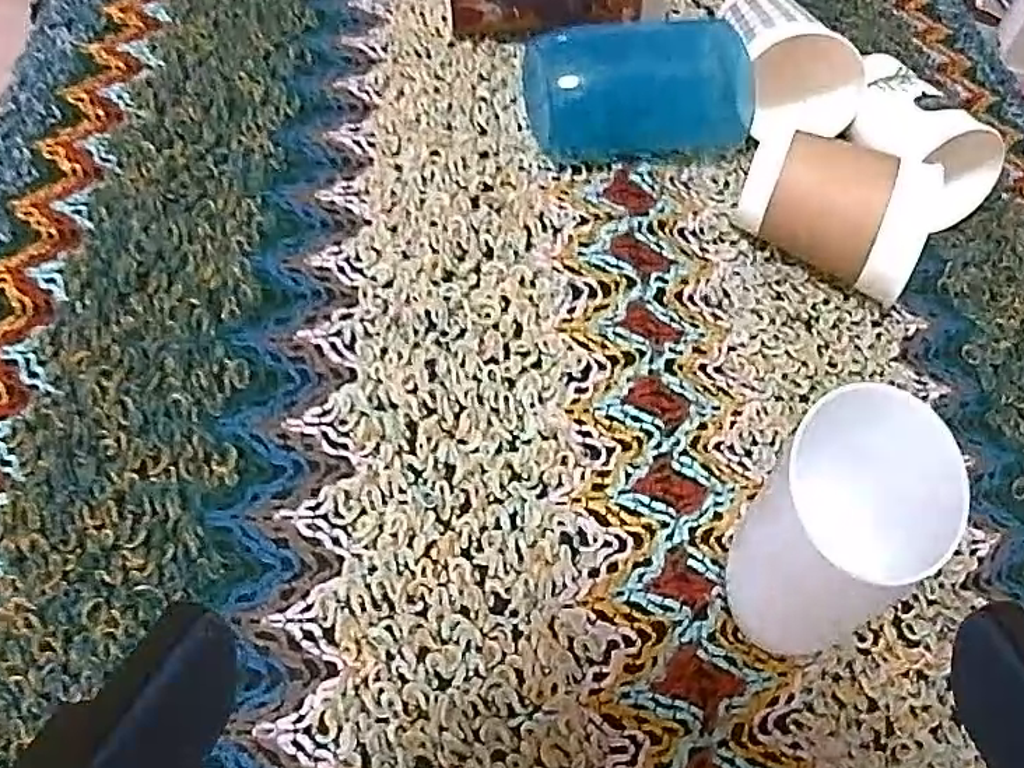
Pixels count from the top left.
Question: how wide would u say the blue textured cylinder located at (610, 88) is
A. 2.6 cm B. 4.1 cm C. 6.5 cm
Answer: C

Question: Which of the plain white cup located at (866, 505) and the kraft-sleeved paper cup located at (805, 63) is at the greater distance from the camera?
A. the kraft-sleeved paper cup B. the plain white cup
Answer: A

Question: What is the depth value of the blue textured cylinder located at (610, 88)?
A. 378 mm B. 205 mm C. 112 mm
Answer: A

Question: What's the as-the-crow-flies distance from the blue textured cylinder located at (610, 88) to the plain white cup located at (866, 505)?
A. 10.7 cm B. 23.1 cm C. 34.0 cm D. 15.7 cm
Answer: B

